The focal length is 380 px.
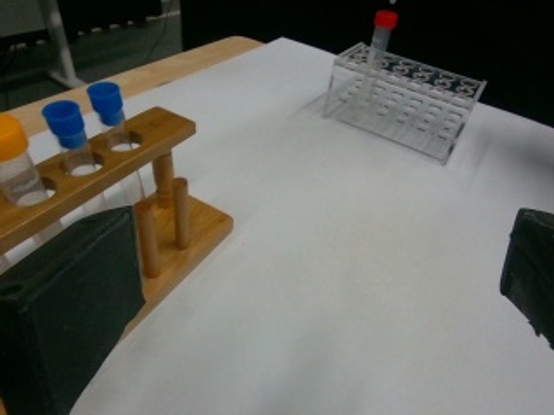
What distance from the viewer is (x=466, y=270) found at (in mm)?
295

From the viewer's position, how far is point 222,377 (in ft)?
0.701

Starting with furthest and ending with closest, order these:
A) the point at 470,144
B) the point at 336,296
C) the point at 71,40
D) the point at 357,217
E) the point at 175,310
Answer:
the point at 71,40
the point at 470,144
the point at 357,217
the point at 336,296
the point at 175,310

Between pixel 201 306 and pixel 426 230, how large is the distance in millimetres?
201

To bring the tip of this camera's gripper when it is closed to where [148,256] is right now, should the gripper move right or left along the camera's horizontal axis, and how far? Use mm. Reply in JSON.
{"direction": "left", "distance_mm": 90}

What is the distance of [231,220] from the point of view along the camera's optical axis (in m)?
0.290

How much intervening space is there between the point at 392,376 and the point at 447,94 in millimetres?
277

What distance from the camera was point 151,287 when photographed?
23.6cm

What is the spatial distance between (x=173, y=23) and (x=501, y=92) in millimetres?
2173

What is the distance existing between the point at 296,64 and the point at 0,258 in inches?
19.53

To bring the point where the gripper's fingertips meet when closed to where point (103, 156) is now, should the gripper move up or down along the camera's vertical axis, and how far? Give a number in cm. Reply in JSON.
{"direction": "up", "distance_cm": 3.7}

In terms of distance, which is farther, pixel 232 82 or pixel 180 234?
pixel 232 82

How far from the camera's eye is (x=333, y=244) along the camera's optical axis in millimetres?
301

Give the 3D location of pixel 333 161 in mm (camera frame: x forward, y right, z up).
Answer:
(390, 58, 48)

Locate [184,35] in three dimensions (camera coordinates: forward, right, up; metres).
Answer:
(1.491, -0.366, 0.681)

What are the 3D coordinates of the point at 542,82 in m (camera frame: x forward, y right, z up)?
(0.854, 0.618, 0.292)

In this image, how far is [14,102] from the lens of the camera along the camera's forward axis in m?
1.536

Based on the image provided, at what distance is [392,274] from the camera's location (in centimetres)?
28.5

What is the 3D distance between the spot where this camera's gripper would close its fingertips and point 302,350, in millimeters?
143

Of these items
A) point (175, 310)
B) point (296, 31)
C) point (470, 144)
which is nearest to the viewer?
point (175, 310)

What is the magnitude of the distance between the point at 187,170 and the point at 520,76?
2.905 ft

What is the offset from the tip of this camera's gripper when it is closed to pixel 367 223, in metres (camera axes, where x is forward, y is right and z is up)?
(0.211, 0.067, -0.007)

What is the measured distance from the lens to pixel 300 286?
26.7cm

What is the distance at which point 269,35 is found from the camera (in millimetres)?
1380

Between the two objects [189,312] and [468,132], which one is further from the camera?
[468,132]

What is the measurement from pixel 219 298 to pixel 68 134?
134 millimetres

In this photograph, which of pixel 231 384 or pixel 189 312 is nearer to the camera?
pixel 231 384
